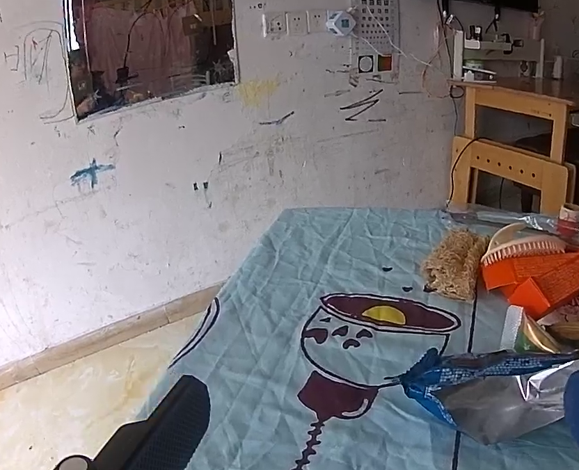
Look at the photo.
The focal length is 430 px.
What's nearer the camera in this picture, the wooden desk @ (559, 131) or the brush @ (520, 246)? The brush.
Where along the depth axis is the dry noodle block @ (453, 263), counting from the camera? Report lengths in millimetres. Roughly 308 millimetres.
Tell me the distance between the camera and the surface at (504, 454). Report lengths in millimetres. Roughly 180 millimetres.
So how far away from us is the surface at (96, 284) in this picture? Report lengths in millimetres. Roughly 1452 millimetres.
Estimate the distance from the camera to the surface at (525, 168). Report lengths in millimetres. Roughly 1602 millimetres.
